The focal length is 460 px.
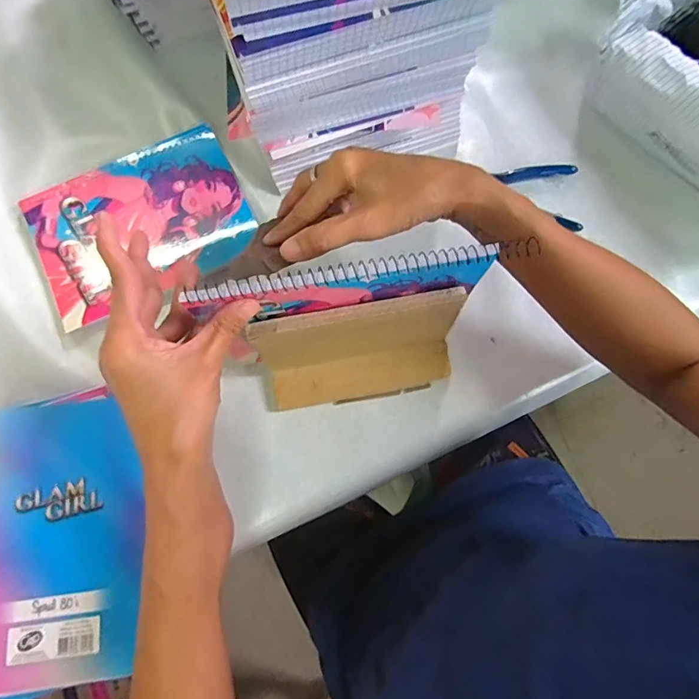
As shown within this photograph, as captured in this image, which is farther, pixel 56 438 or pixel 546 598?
pixel 56 438

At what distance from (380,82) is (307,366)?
0.249 m

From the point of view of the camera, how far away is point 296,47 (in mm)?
322

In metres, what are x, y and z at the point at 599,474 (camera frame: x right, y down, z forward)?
(0.662, 0.329, 1.209)

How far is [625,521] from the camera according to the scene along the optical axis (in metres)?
1.084

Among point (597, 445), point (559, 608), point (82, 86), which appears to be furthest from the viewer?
point (597, 445)

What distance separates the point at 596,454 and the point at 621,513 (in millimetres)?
150

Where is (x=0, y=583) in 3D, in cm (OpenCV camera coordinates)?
(-25.3, 17.0, 34.5)

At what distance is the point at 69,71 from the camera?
51.5 centimetres

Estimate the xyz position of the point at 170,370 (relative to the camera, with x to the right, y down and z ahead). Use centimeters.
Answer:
(-10.2, 1.2, 26.9)

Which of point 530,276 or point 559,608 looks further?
point 530,276

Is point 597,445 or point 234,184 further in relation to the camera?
point 597,445

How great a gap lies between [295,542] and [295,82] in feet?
1.682

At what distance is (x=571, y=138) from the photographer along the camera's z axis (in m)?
0.487

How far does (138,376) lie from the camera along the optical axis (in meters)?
0.263

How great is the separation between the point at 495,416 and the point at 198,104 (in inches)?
17.40

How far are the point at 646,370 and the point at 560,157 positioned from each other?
264 millimetres

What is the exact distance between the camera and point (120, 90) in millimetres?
510

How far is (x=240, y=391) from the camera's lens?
41.6cm

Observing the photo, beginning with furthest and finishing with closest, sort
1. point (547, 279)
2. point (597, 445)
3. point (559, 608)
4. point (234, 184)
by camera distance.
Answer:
1. point (597, 445)
2. point (234, 184)
3. point (547, 279)
4. point (559, 608)

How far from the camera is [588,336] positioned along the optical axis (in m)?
0.345

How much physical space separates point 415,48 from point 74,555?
18.29 inches

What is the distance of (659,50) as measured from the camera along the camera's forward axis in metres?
0.417
